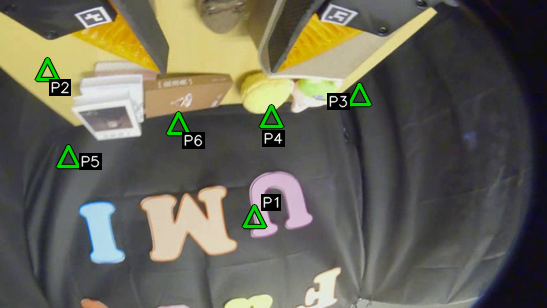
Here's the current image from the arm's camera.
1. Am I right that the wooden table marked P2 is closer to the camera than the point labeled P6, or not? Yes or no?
yes
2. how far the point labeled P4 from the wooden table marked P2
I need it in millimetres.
roughly 976 mm
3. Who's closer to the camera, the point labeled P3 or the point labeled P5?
The point labeled P5, I think.
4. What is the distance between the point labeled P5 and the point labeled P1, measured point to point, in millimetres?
Roughly 910 mm.
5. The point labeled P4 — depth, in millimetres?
Roughly 1080 mm.
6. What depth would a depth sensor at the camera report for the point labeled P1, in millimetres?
Approximately 940 mm.
